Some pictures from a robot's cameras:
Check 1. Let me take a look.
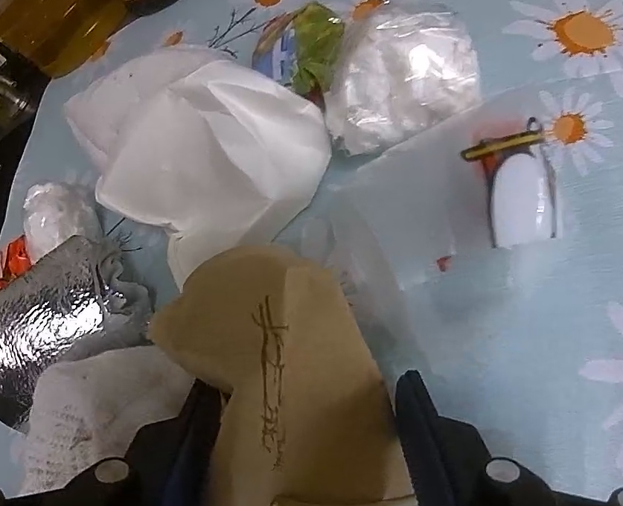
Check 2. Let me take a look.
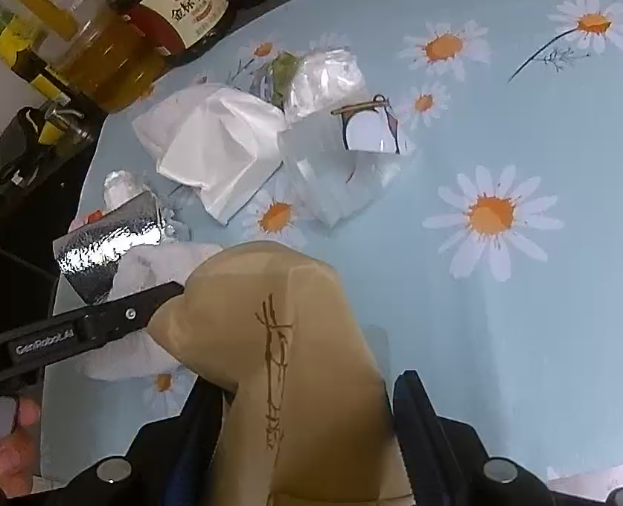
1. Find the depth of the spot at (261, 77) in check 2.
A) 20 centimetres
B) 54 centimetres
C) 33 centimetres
C
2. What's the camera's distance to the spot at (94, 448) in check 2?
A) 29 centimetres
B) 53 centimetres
A
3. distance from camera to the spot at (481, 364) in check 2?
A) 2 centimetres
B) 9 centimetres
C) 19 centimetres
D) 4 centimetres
C
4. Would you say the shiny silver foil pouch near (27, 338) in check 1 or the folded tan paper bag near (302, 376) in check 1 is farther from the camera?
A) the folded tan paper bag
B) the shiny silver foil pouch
B
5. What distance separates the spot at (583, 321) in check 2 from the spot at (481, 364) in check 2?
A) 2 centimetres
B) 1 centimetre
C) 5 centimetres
C
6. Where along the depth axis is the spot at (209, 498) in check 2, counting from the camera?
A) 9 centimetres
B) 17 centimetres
A
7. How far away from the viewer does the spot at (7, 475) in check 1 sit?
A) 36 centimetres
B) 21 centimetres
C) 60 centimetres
B
